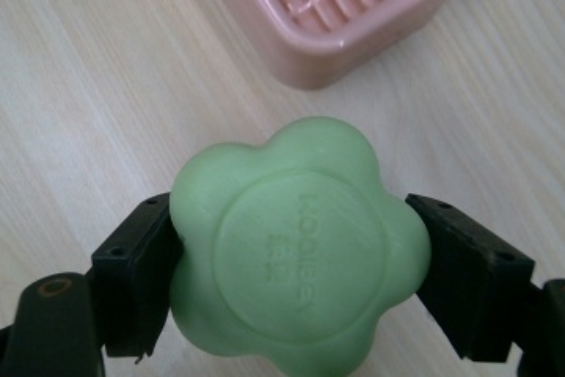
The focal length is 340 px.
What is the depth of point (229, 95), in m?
0.148
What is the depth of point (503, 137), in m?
0.149
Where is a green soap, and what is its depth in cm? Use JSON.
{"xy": [306, 256], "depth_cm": 6.8}
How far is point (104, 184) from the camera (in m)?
0.147
